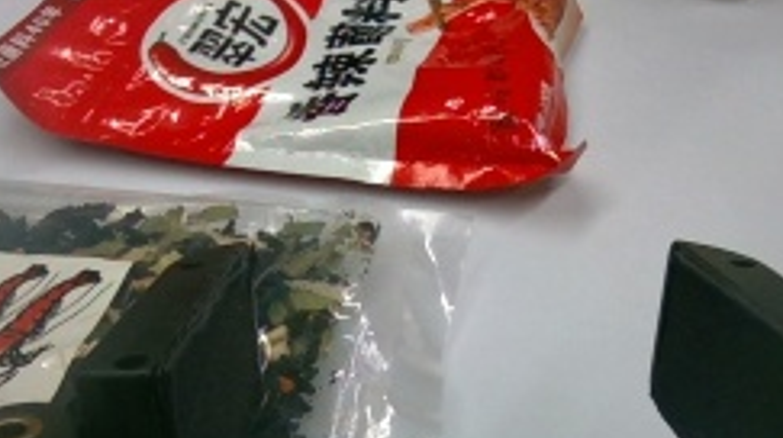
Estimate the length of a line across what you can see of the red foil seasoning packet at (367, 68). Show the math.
Physical size ≈ 20.9 cm
Edges: (13, 27), (561, 91)
Apparent size = √((561 - 13)² + (91 - 27)²) = 552 px
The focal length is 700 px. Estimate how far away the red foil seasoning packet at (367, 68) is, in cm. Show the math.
Depth = focal length · physical size / apparent size = 700 · 20.9 / 552 = 26.5 cm
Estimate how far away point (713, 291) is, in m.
0.094
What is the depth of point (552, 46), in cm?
26.5
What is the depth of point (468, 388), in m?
0.188
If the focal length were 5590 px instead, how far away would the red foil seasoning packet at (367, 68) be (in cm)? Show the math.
Depth = focal length · physical size / apparent size = 5590 · 20.9 / 552 = 211.7 cm
